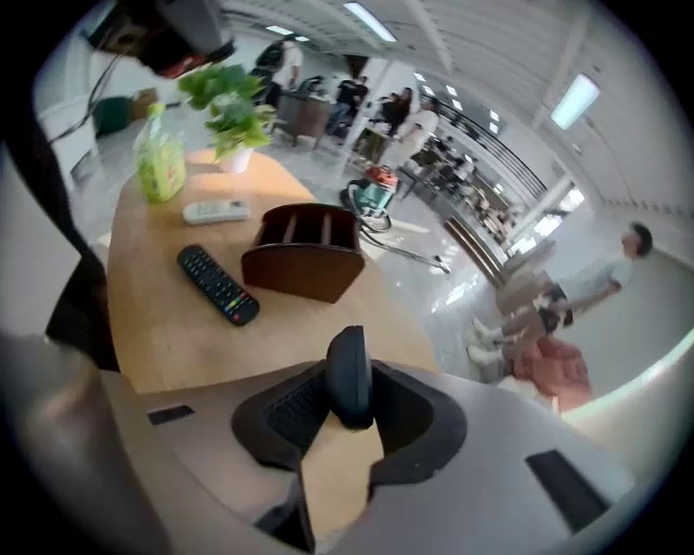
Find the distance between the point at (478, 291) and the camera. Give it in feet. Roughly is fine. Answer in JSON.
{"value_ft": 6}
distance camera the point at (274, 158)
Give it in feet. Roughly is fine. Answer in JSON.
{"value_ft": 5}
closer to camera: the dark remote control at (218, 285) or the point at (444, 260)? Answer in JSON.
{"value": "dark remote control at (218, 285)"}
